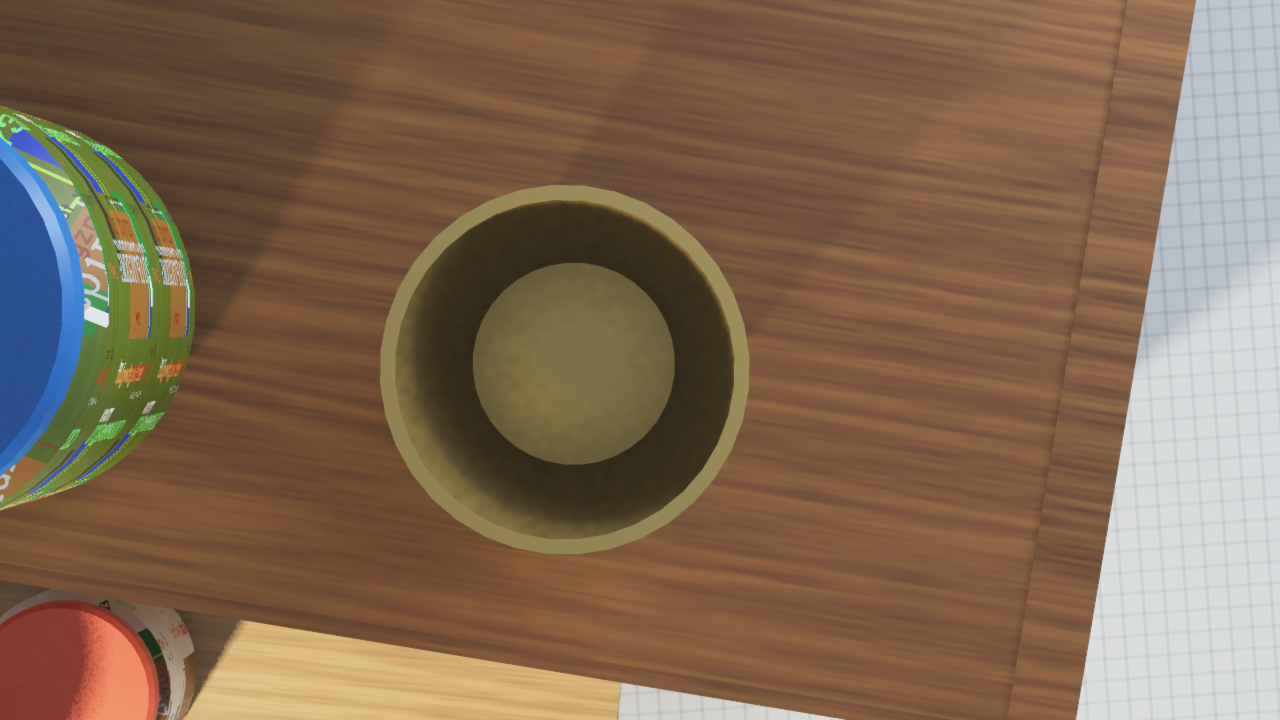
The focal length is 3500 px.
| 3D distance between the spot at (618, 60) and the cup seen at (564, 369) | 0.2 feet |
| distance from camera to the cup seen at (564, 369) | 2.6 feet |
| the spot at (268, 407) vs the spot at (43, 651) farther | the spot at (43, 651) |
| 3D distance between the spot at (172, 619) and the spot at (43, 651) | 0.3 feet |
